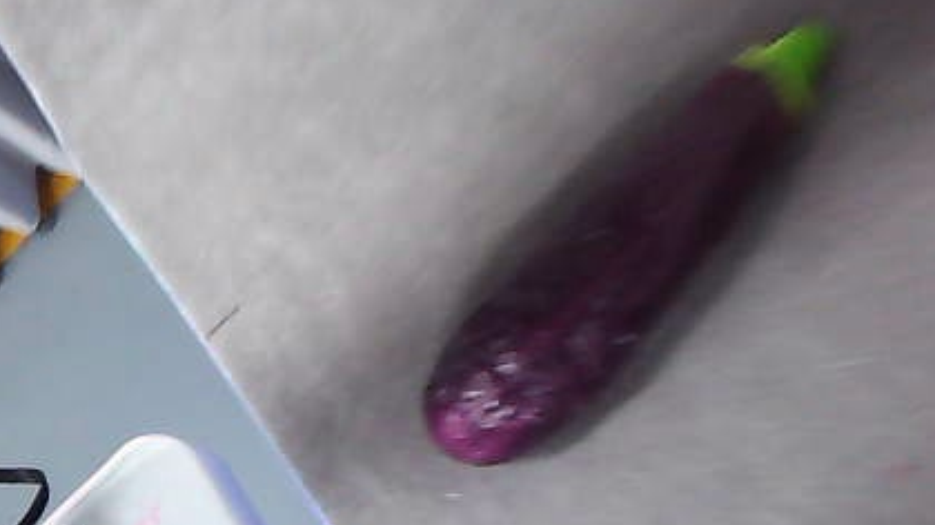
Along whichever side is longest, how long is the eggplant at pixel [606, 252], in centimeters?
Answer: Somewhere around 16.3 cm.
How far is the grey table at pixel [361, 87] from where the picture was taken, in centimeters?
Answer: Approximately 38.5 cm.
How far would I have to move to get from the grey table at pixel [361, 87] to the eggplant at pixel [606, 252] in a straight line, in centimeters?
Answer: Roughly 14.2 cm.
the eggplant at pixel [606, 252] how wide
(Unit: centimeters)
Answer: I'd estimate 3.7 cm.
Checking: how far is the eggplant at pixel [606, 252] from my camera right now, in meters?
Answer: I'd estimate 0.291 m.
